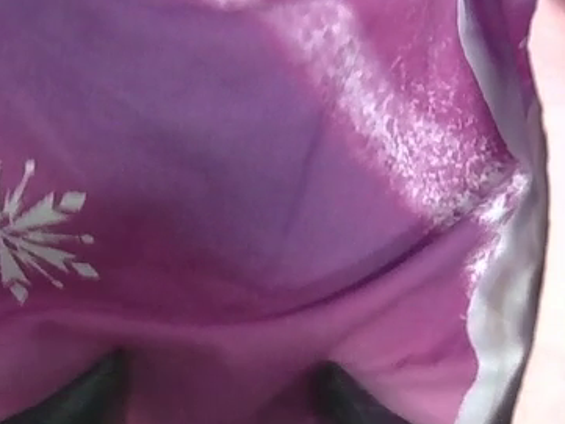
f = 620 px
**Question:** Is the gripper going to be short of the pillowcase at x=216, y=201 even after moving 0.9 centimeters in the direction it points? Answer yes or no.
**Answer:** Yes.

